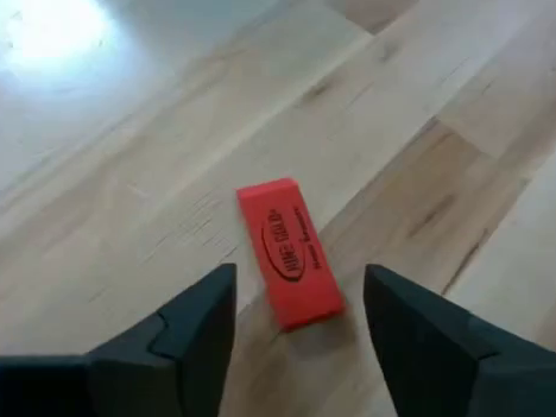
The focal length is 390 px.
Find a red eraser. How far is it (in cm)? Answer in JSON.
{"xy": [305, 297], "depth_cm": 12.0}
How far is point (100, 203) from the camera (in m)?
0.131
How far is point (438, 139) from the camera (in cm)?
15.2
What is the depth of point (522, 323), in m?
0.123
